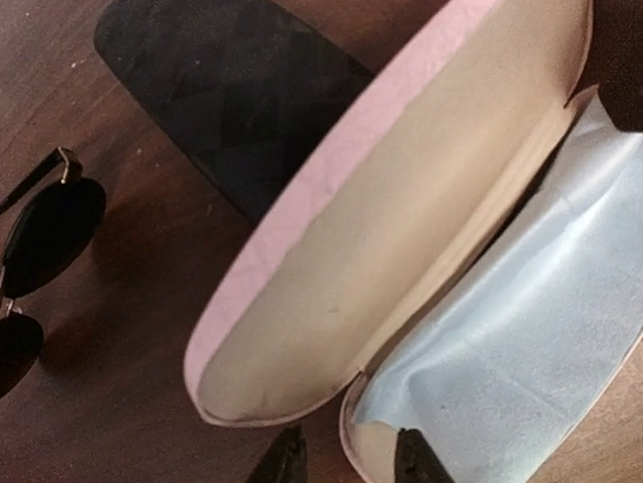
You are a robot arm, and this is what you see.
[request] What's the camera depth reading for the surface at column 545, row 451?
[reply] 4.4 inches
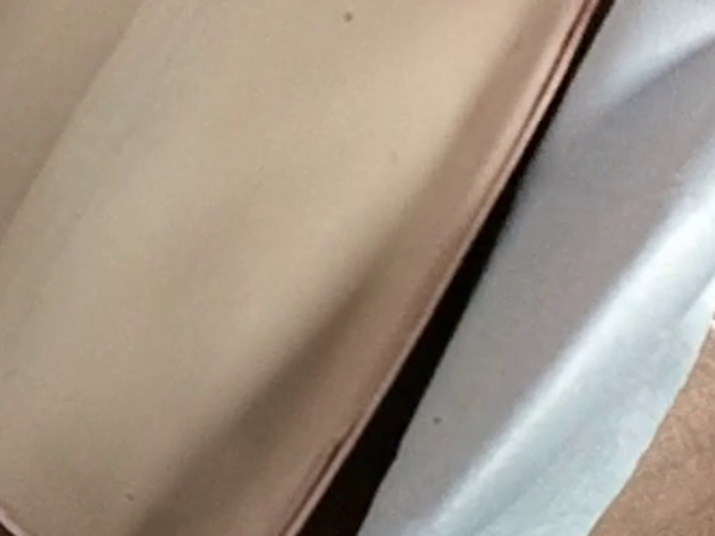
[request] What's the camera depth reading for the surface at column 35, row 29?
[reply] 3.8 inches
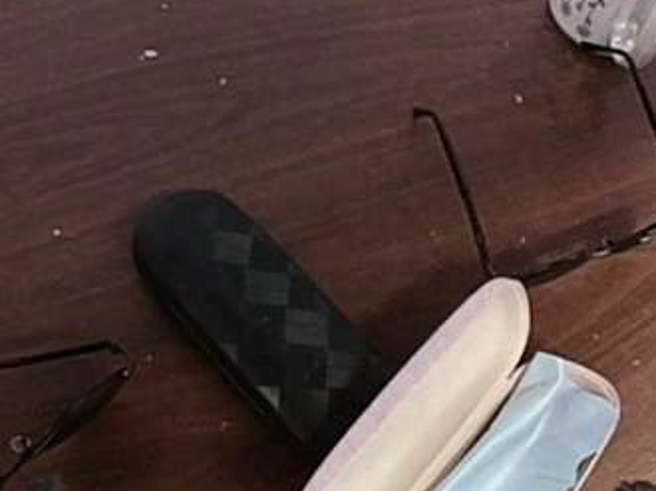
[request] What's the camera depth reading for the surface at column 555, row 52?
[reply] 18.5 inches
